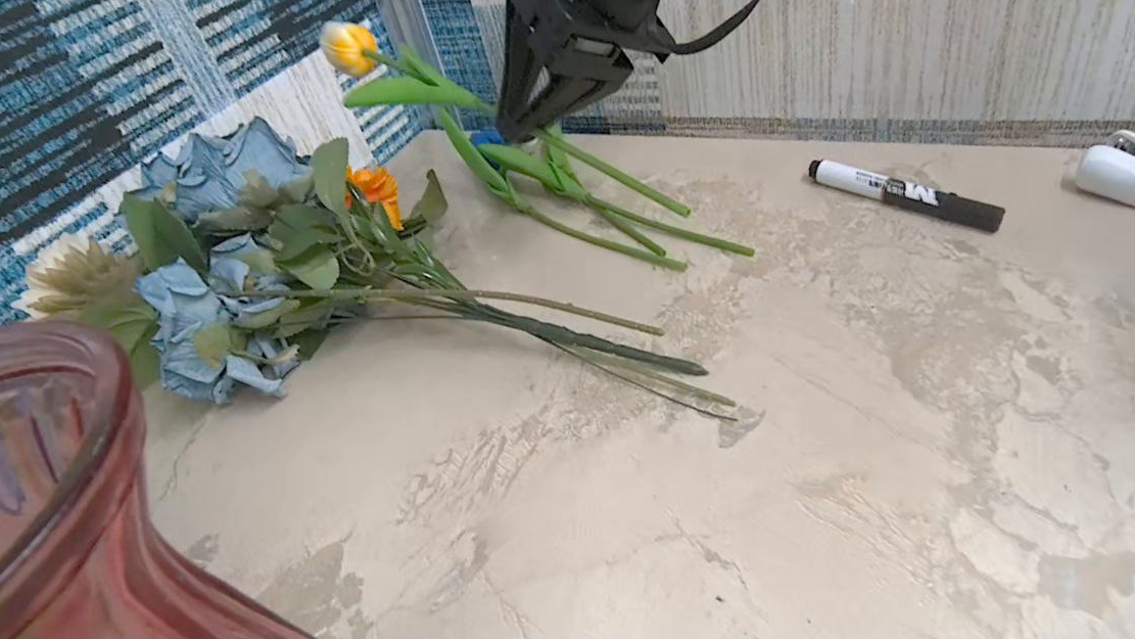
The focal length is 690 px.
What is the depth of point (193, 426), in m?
0.466
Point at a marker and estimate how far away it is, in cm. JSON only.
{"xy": [868, 184], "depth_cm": 50.5}
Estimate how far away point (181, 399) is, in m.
0.490
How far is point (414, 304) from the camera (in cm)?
47.3
